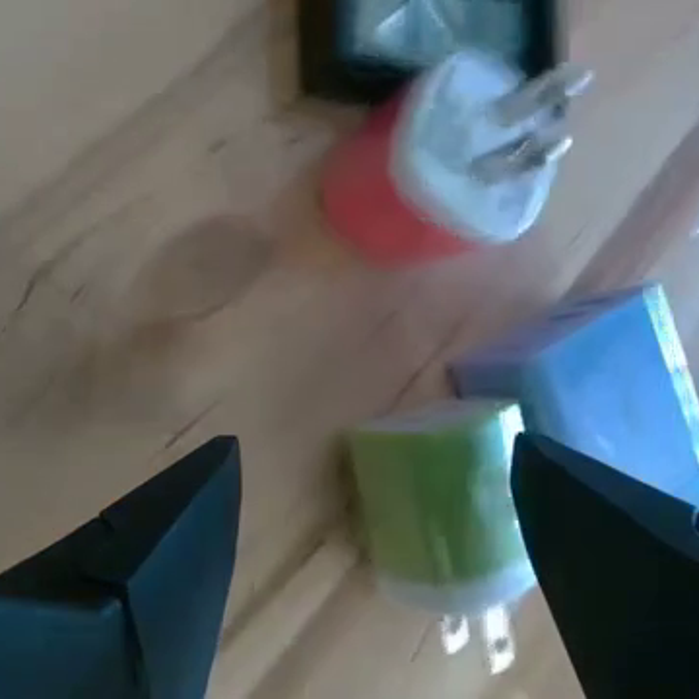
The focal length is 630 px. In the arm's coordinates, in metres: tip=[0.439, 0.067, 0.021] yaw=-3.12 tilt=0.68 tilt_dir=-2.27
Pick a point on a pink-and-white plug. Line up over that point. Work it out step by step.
Pink-and-white plug: pixel (443, 158)
Going straight down, the gripper lands at: (371, 456)
Offset right in the image ~ 0.003 m
Offset up in the image ~ 0.051 m
Image right, in the arm's axes = (cos(yaw), sin(yaw)) = (cos(-3.12), sin(-3.12)) = (-1.000, -0.022)
Image up, in the arm's axes = (-sin(yaw), cos(yaw)) = (0.022, -1.000)
Move = offset right * image right + offset up * image up = 0.003 * (-1.000, -0.022) + 0.051 * (0.022, -1.000) = (-0.002, -0.051) m
Target = tip + move = (0.439, 0.067) + (-0.002, -0.051) = (0.437, 0.016) m
Length of the move = sqrt((-0.002)**2 + (-0.051)**2) = 0.051 m
Lined up to begin with (within 0.02 m)? 0.051 >= 0.02, so no
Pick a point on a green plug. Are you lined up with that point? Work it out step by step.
Green plug: pixel (443, 507)
Going straight down, the gripper lands at: (371, 456)
Offset right in the image ~ 0.010 m
Offset up in the image ~ -0.008 m
Image right, in the arm's axes = (cos(yaw), sin(yaw)) = (cos(-3.12), sin(-3.12)) = (-1.000, -0.022)
Image up, in the arm's axes = (-sin(yaw), cos(yaw)) = (0.022, -1.000)
Move = offset right * image right + offset up * image up = 0.010 * (-1.000, -0.022) + (-0.008) * (0.022, -1.000) = (-0.010, 0.008) m
Target = tip + move = (0.439, 0.067) + (-0.010, 0.008) = (0.429, 0.075) m
Length of the move = sqrt((-0.010)**2 + 0.008**2) = 0.013 m
Lined up (within 0.02 m)? 0.013 < 0.02, so yes
